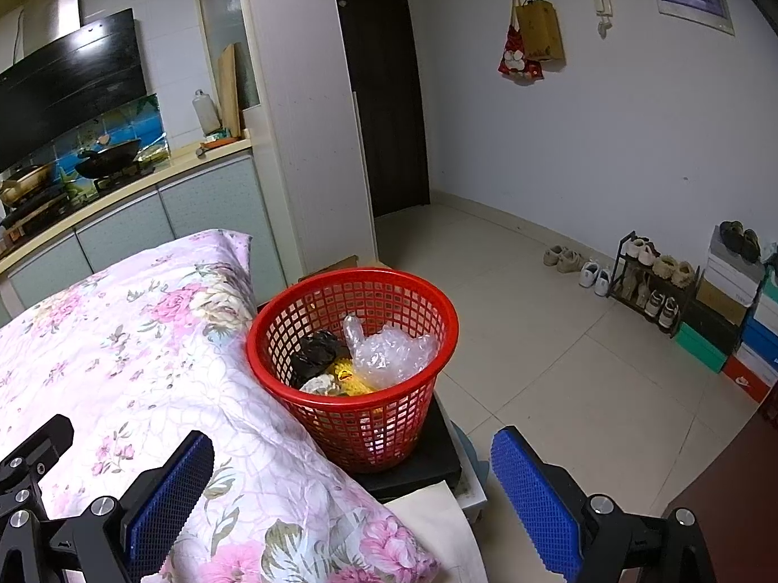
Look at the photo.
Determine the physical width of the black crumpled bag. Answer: 6.6 centimetres
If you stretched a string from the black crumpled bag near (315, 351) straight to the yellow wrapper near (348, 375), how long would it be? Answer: 4.6 centimetres
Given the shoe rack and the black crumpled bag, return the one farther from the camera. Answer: the shoe rack
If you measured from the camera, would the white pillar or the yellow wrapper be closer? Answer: the yellow wrapper
